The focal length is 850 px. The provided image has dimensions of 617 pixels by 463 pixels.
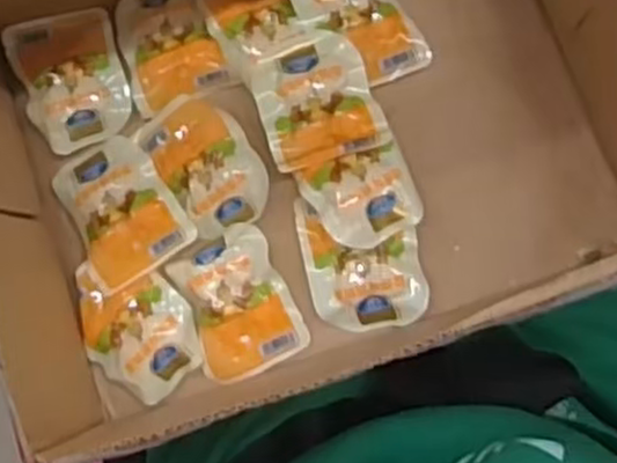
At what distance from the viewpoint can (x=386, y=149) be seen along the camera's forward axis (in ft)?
1.797

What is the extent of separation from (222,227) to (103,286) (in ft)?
0.286

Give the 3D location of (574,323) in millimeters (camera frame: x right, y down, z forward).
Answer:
(166, 56, 559)

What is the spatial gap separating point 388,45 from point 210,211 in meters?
0.161

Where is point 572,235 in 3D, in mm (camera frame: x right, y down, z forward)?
(167, 1, 563)

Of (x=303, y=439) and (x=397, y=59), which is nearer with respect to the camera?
(x=303, y=439)

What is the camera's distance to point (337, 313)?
1.805 feet

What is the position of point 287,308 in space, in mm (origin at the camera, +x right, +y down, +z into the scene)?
(-15, 49, 558)

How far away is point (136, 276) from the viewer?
552mm

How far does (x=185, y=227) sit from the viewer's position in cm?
54.8

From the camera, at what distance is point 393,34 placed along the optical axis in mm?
559

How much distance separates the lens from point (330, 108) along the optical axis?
1.752ft

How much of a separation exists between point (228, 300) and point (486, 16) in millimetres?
257

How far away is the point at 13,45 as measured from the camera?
565 millimetres

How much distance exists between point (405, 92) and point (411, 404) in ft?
0.699

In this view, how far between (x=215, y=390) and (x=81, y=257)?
12.6 centimetres

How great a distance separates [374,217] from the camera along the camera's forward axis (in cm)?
53.7

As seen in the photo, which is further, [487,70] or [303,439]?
[487,70]

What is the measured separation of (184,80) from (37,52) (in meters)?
0.108

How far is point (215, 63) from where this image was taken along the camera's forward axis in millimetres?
557
